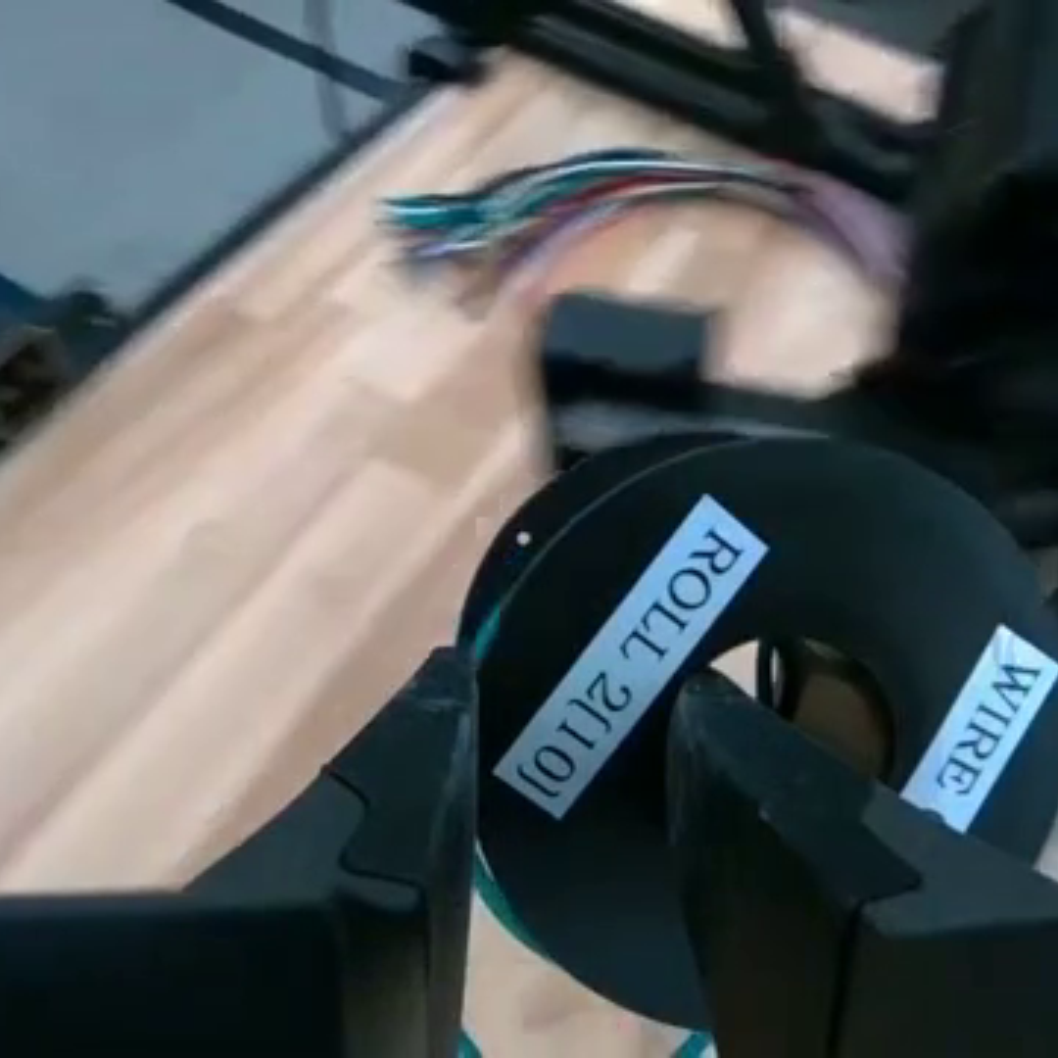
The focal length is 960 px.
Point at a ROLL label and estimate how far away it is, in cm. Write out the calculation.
Position in the image: (642, 645)
Opposite edges: (526, 796), (736, 523)
Span in pixels = √((736 - 526)² + (796 - 523)²) = 344 px
Physical span ≈ 3.8 cm
Depth = focal length · physical span / span in pixels = 960 · 3.8 / 344 = 10.6 cm
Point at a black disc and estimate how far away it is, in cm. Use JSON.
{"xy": [844, 553], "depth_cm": 11.0}
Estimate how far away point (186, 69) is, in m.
1.853
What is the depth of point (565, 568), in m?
0.106
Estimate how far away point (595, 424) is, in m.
0.186
